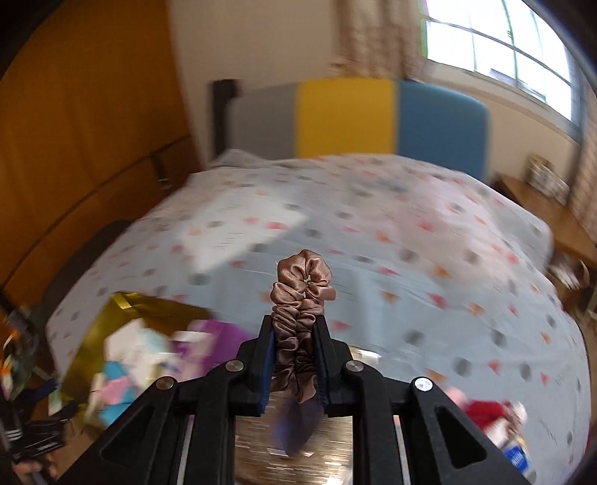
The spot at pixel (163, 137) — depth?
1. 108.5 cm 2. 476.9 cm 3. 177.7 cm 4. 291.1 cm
1.
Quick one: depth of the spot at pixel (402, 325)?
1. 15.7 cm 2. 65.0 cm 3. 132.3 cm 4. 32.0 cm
4.
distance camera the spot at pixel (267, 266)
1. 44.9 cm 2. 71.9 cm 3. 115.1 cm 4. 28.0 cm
1.
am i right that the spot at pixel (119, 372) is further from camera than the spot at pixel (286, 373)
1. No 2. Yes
2.
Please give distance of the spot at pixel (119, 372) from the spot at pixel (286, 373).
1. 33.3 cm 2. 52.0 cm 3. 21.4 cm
1.
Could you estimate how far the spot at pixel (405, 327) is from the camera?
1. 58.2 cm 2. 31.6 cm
2.
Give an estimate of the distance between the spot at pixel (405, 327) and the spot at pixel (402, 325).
0.6 cm
